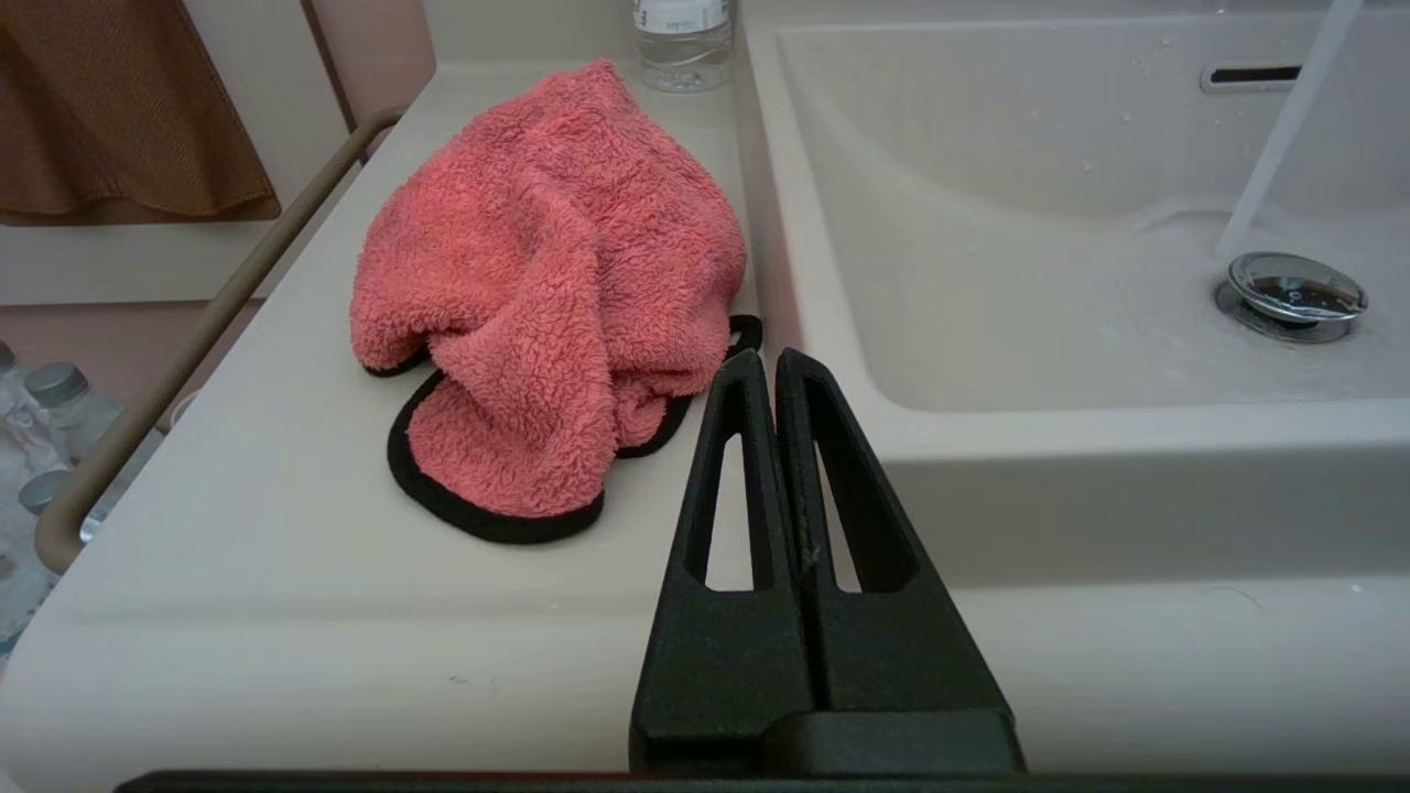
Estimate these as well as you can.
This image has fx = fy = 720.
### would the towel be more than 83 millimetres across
yes

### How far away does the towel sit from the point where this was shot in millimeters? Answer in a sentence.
Its depth is about 210 millimetres.

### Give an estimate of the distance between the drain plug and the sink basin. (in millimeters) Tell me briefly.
About 163 millimetres.

